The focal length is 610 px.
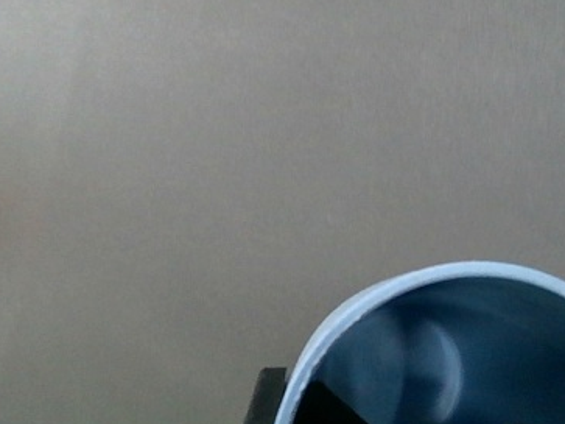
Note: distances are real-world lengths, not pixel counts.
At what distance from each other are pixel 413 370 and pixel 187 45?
246 millimetres

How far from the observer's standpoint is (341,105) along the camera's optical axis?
0.898 ft

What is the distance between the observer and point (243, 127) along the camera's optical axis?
320 mm

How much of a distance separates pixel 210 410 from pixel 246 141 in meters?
0.14

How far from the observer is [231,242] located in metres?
0.32

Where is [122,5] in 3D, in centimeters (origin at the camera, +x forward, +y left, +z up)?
(42.7, 11.0, 14.3)

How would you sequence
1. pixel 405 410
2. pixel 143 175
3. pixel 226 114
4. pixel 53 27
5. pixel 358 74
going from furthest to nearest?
pixel 53 27 → pixel 143 175 → pixel 226 114 → pixel 358 74 → pixel 405 410

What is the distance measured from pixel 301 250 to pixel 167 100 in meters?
0.15

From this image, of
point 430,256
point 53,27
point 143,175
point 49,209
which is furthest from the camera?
point 53,27

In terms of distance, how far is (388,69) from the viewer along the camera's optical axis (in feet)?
0.85

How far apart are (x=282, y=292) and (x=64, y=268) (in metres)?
0.21

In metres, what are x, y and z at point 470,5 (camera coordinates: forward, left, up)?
(0.232, -0.075, 0.082)

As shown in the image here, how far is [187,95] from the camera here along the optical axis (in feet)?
1.18

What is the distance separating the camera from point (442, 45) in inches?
9.41

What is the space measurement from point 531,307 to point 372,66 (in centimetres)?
14.8

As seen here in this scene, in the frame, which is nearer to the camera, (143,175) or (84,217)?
(143,175)

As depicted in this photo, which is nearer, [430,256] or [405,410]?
[405,410]

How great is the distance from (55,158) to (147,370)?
196 mm

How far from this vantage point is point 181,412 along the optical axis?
328 mm

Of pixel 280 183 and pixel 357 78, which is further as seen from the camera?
pixel 280 183

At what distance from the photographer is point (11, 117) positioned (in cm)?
53.6

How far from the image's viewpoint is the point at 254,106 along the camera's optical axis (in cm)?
31.6

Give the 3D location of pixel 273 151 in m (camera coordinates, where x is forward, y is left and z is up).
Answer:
(0.302, 0.004, 0.030)
